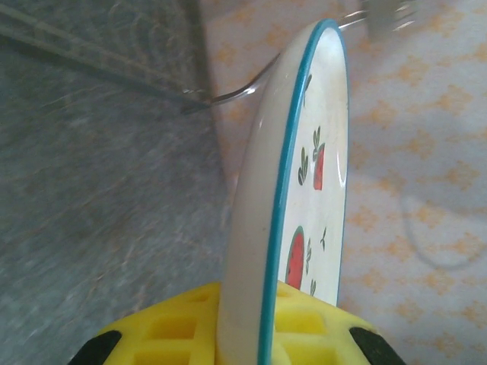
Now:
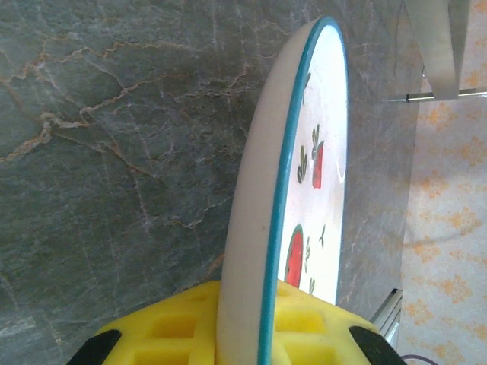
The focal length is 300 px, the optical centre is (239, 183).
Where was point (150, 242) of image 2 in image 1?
out of view
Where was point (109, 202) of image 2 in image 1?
out of view
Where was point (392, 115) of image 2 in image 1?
[156, 135]
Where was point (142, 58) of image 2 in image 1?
out of view
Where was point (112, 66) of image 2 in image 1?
out of view
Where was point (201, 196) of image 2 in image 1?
out of view
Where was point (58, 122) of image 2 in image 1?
out of view
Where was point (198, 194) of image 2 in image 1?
out of view
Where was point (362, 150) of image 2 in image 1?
[103, 183]
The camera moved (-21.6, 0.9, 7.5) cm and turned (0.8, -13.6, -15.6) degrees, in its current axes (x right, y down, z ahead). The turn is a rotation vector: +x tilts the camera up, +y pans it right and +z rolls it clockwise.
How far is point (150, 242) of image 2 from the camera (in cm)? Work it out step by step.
In image 1: out of view, so can't triangulate
Estimated depth ≈ 12.8 cm
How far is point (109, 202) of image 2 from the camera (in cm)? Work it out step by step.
In image 1: out of view, so can't triangulate
Estimated depth ≈ 11.2 cm
